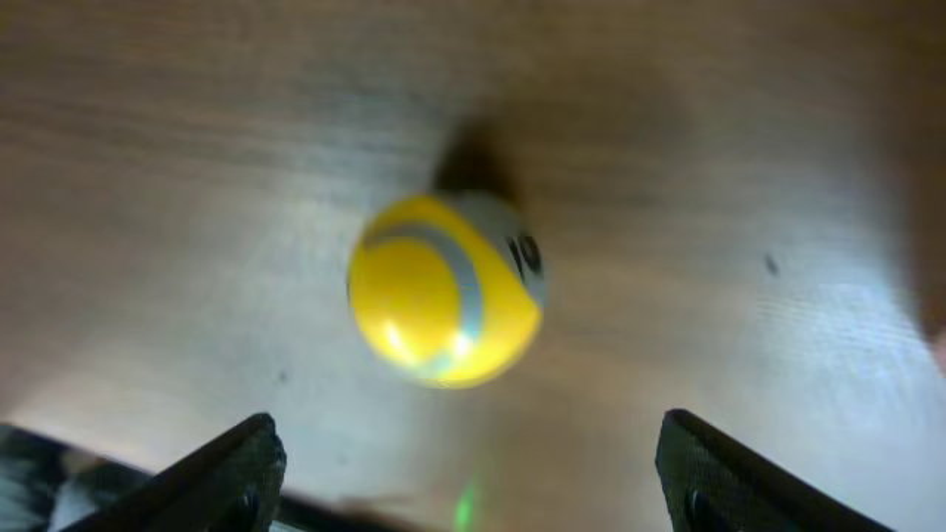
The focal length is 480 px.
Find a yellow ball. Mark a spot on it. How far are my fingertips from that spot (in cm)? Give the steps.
Where the fingertips would meet: pixel (469, 436), depth ≈ 9.5 cm
Yellow ball: pixel (445, 268), depth ≈ 11.9 cm
Forward = object depth - fingertip depth = 11.9 - 9.5 = 2.4 cm
Right of the fingertips ≈ -0.6 cm
Down from the fingertips ≈ -3.3 cm
Total distance = √(forward² + right² + down²) = √(2.4² + (-0.6)² + (-3.3)²) = 4.1 cm
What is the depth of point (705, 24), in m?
0.112
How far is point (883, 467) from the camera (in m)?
0.179
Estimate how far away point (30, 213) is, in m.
0.255
